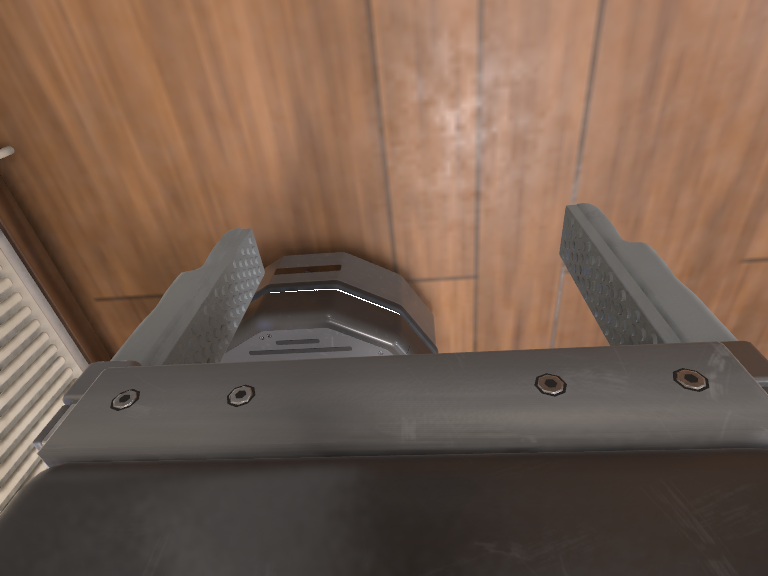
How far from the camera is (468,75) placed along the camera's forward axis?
78.7 centimetres

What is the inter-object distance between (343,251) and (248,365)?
92.8 centimetres

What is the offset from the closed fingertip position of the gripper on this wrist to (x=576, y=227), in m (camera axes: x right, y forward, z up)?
(0.054, -0.021, 0.002)

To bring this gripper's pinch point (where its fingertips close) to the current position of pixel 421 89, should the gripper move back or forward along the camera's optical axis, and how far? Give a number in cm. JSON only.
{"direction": "forward", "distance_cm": 64.0}

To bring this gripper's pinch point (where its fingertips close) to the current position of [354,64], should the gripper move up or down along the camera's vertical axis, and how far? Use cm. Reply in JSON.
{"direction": "up", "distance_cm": 37.9}

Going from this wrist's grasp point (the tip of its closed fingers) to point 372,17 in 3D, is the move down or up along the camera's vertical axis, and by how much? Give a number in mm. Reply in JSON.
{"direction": "up", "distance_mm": 437}

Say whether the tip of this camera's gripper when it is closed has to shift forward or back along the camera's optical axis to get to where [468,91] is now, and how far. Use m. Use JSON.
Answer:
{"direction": "forward", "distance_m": 0.639}

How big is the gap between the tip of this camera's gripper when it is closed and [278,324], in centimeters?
66.9

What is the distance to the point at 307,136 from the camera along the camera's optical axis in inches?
33.85

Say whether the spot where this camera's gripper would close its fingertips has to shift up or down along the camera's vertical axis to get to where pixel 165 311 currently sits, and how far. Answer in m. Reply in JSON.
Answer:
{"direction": "down", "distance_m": 0.024}

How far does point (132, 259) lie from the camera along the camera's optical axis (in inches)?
40.91

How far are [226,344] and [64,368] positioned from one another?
1.055m

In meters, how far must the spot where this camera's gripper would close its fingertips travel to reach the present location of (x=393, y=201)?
0.782

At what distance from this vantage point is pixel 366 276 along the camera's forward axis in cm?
92.3

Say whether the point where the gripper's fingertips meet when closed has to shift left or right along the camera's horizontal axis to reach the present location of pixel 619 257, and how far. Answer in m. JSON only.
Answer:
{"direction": "right", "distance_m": 0.056}

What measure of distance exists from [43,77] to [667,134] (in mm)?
1166

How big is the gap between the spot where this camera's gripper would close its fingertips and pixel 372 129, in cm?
74.2

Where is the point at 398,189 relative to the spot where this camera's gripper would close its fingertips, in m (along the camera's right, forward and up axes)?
(0.022, 0.750, 0.186)

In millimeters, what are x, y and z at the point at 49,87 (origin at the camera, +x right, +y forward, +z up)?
(-628, 830, 376)

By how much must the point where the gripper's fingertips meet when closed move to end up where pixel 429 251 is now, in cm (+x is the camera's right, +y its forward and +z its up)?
(9.4, 82.8, 6.4)
